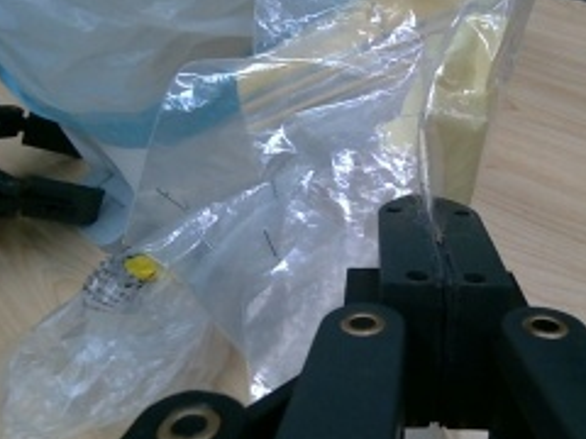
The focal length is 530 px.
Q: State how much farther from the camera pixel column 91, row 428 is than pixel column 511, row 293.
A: 16.2 centimeters.
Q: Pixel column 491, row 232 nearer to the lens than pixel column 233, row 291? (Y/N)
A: N.
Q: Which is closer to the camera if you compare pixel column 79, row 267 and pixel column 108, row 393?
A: Pixel column 108, row 393.
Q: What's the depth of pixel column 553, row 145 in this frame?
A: 32.8 centimeters.
